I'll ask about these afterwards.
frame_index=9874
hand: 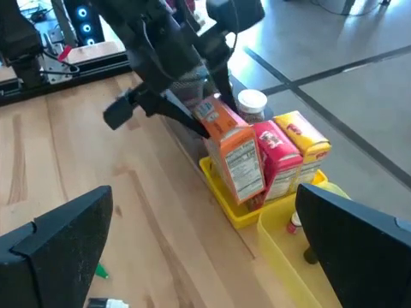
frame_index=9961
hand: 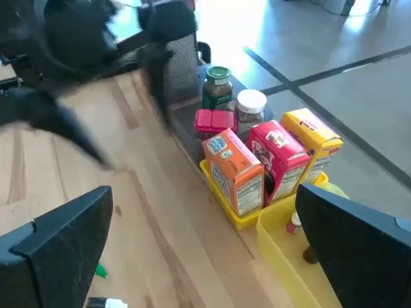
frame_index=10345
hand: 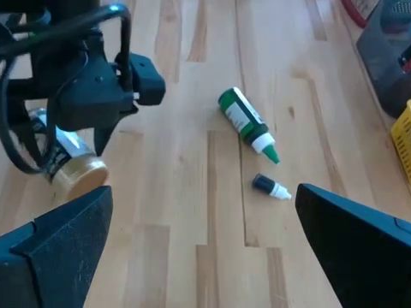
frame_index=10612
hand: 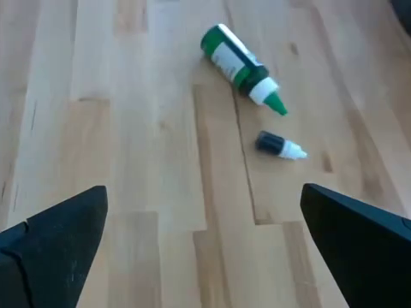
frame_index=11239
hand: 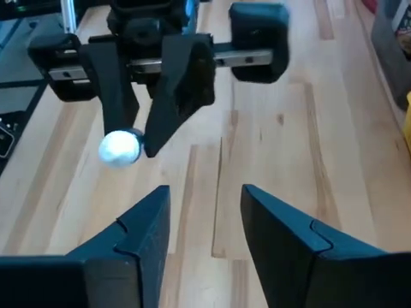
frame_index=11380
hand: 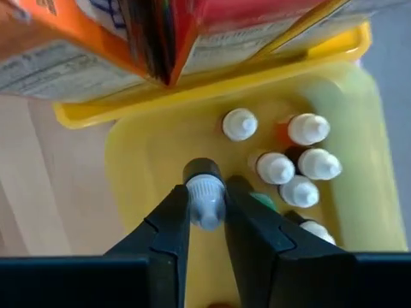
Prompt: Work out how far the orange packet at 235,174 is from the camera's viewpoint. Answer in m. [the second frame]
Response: 0.31

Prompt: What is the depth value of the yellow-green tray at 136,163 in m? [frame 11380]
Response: 0.19

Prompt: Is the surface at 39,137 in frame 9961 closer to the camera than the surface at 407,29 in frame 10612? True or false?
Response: false

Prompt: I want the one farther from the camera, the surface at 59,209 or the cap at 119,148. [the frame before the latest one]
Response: surface at 59,209

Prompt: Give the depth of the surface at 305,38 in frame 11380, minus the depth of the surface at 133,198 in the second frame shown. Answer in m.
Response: -0.31

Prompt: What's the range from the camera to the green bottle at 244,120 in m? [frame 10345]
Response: 0.37

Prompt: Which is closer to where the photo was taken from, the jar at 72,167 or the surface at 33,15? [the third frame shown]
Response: surface at 33,15

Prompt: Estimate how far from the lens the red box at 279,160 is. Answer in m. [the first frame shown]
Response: 0.33

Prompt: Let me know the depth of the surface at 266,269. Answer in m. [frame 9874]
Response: 0.37

